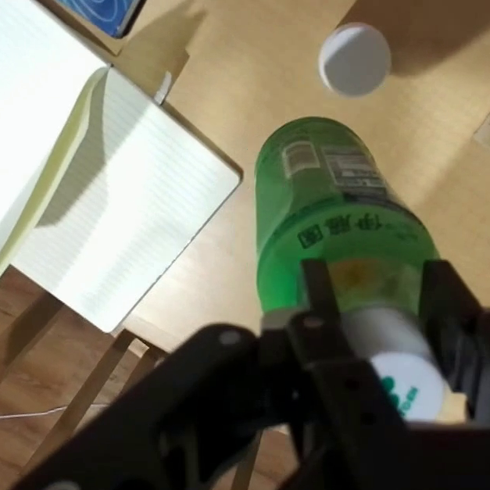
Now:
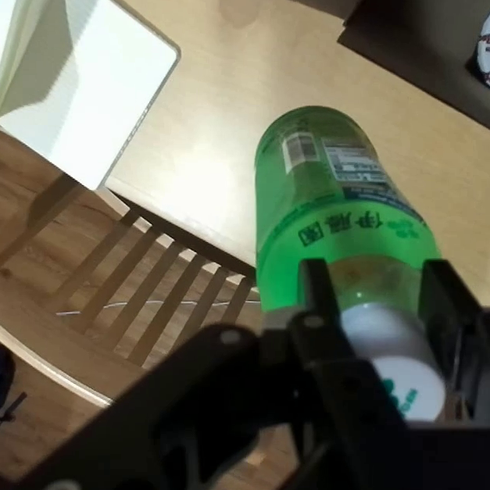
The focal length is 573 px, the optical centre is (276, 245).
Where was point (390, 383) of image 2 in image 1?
moved
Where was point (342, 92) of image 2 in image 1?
[440, 234]
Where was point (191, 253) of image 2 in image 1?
hidden
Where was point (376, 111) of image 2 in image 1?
[478, 257]
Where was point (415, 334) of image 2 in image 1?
moved
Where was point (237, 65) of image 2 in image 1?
hidden
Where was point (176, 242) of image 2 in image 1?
hidden
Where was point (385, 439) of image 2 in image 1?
on the gripper
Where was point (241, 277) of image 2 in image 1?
hidden
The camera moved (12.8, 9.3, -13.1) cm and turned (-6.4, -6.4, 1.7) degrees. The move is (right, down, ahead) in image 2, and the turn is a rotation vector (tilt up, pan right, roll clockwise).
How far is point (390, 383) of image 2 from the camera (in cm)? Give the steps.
Match in image 1: it moved, so can't triangulate
Estimated depth ≈ 14.8 cm
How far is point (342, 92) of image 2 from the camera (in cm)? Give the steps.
Match in image 1: (440, 234)
Lens distortion: small
With the camera's turn undone = (440, 234) rotated by (6.4, 6.4, -1.7) degrees = (512, 162)
Shift in x = 512 - 342 = 170 px
Pixels from centre = 512 - 276 = 236 px
Depth = (focal length · move right - pixels from centre · move ahead) / shift = (573 · 12.8 - 236 · (-13.1)) / 170 = (7334.4 - (-3091.6)) / 170 = 10426 / 170 = 61.3 cm
